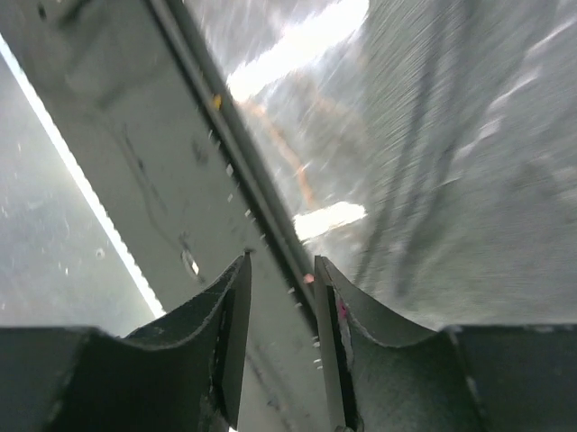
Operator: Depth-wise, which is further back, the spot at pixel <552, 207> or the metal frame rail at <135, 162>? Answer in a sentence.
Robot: From the camera's viewpoint, the farther of the spot at pixel <552, 207> and the metal frame rail at <135, 162> is the metal frame rail at <135, 162>.
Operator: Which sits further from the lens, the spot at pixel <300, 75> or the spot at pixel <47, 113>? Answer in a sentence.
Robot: Between the spot at pixel <47, 113> and the spot at pixel <300, 75>, the more distant from the lens is the spot at pixel <47, 113>.
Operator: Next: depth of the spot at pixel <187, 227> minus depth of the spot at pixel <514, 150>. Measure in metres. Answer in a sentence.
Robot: With the spot at pixel <514, 150> set to zero depth, the spot at pixel <187, 227> sits at 0.082 meters.
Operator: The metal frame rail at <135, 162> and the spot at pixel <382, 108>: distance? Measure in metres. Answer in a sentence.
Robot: The distance of the metal frame rail at <135, 162> from the spot at pixel <382, 108> is about 0.168 meters.
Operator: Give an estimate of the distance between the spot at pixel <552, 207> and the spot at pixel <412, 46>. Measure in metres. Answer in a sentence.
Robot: The real-world distance between the spot at pixel <552, 207> and the spot at pixel <412, 46> is approximately 0.103 meters.
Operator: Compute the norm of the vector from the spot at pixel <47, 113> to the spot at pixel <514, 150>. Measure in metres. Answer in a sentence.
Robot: Measured in 3D, the distance from the spot at pixel <47, 113> to the spot at pixel <514, 150> is 0.303 meters.
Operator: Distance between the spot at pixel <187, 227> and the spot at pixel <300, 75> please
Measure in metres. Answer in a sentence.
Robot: The distance separating the spot at pixel <187, 227> and the spot at pixel <300, 75> is roughly 0.129 meters.
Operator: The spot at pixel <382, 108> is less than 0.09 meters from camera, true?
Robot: no
